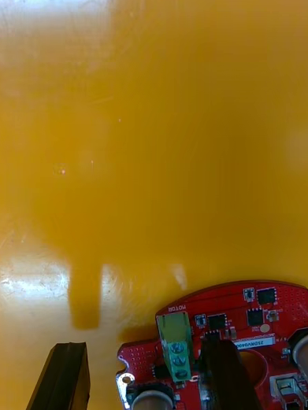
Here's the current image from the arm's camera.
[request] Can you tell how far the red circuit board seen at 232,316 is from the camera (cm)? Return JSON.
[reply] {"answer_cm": 10.9}
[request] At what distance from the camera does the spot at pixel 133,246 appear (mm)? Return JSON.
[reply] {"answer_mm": 98}
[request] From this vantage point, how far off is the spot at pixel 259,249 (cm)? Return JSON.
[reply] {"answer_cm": 10.2}
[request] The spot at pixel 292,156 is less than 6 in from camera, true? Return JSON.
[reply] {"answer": true}
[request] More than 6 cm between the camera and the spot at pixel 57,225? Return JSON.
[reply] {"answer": true}
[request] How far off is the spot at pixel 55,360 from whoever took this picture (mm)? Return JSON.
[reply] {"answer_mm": 91}
